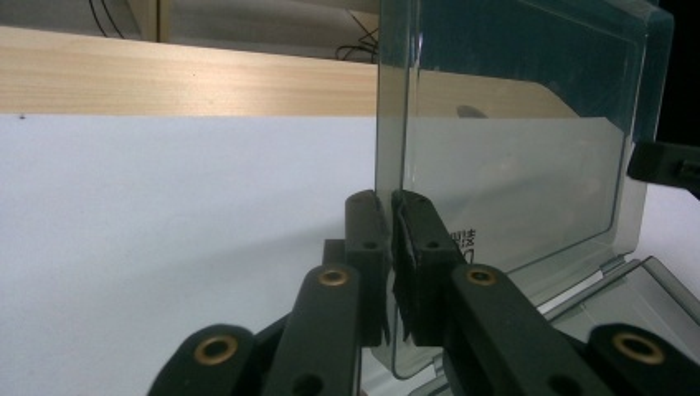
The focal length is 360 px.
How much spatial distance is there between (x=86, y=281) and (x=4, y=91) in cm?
13.4

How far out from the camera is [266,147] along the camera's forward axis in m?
0.20

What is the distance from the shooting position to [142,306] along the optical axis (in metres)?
0.13

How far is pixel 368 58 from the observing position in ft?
6.14

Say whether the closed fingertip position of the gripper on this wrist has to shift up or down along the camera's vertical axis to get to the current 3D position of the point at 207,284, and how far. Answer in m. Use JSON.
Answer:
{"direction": "down", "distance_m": 0.026}

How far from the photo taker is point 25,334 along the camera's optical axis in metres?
0.11

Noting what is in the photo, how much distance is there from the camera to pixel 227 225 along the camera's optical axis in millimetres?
160

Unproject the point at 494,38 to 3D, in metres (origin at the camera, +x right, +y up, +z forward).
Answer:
(0.058, 0.064, 0.144)

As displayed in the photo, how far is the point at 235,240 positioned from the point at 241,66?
174 millimetres

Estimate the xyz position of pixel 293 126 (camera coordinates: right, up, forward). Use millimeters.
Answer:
(-35, 44, 220)

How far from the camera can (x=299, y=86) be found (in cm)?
29.1

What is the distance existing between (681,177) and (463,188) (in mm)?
138

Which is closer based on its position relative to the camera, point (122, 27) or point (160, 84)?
point (160, 84)

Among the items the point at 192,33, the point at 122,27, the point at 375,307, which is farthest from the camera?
the point at 192,33

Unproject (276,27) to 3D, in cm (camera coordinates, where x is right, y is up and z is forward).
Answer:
(-35.3, 81.8, 170.7)

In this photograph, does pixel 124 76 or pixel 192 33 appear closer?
pixel 124 76

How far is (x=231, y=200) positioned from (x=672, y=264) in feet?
1.17

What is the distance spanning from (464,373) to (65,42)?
0.933 ft

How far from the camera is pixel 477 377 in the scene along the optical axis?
2.36 inches

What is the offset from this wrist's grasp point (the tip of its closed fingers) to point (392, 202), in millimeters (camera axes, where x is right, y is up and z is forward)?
(2, 6, -11)

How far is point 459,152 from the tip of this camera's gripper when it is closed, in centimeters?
5.5

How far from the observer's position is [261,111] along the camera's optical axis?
0.836 ft

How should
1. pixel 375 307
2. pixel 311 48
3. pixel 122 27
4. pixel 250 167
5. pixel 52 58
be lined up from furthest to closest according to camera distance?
pixel 311 48, pixel 122 27, pixel 52 58, pixel 250 167, pixel 375 307

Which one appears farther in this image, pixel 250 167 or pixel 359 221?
pixel 250 167

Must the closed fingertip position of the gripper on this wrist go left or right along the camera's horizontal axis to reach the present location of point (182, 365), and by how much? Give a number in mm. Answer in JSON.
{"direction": "left", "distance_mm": 35}

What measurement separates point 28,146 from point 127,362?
0.330 ft

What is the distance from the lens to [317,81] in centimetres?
30.6
